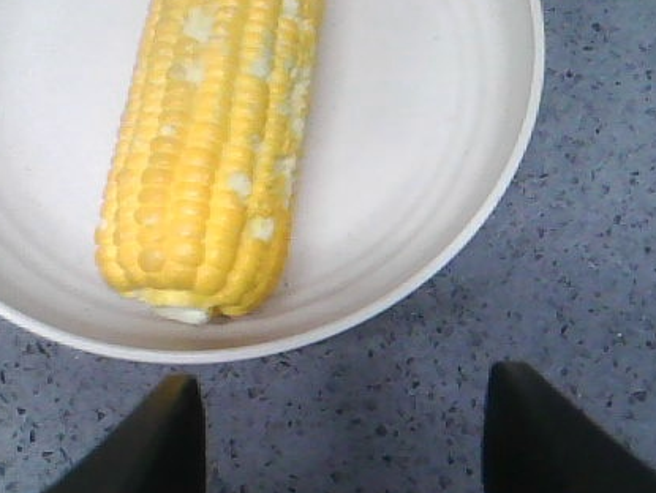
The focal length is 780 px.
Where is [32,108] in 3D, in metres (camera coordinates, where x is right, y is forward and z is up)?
(-0.090, 0.239, 0.042)

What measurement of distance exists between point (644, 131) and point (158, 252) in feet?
0.507

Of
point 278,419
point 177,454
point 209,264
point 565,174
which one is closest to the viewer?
point 177,454

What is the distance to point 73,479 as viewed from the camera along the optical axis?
86 millimetres

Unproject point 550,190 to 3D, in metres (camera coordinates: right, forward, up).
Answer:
(0.067, 0.234, 0.017)

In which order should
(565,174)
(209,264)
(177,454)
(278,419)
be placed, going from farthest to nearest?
(565,174) → (278,419) → (209,264) → (177,454)

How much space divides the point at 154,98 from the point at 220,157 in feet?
0.074

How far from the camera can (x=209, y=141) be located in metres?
0.186

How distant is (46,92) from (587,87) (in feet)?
0.553

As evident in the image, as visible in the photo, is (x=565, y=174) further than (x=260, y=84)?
Yes

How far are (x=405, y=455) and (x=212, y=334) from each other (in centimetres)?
6.1

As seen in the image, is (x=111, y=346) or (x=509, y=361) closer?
(x=111, y=346)

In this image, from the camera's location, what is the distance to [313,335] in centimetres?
19.2

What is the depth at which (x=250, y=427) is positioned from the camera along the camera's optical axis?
0.698ft

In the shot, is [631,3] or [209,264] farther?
[631,3]

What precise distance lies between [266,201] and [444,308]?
6.5cm

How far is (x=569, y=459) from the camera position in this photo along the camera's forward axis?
0.089 meters

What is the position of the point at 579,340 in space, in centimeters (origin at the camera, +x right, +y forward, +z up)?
(7.1, 22.0, -2.7)

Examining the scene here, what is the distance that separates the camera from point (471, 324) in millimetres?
221

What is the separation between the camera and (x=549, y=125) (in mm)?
241

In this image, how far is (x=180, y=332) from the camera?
0.203m

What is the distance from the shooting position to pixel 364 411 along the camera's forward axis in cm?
21.4

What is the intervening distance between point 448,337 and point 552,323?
3.0 cm
